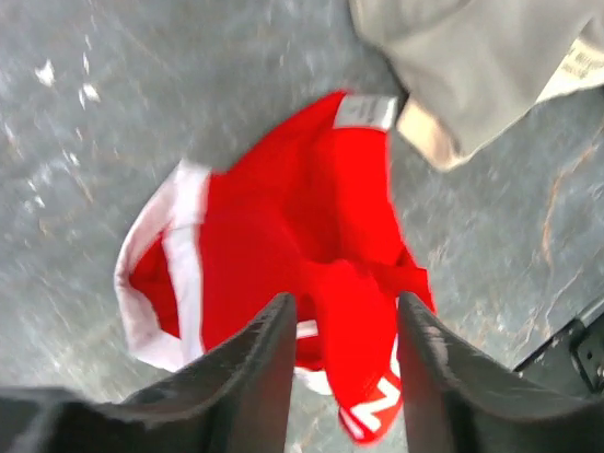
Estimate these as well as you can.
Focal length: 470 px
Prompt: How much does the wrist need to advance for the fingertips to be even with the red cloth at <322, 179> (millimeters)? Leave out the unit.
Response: 133

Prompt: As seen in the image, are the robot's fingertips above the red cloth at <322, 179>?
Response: no

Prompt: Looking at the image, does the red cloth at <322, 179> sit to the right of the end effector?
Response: no

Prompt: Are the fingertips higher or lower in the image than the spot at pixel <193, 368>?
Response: higher

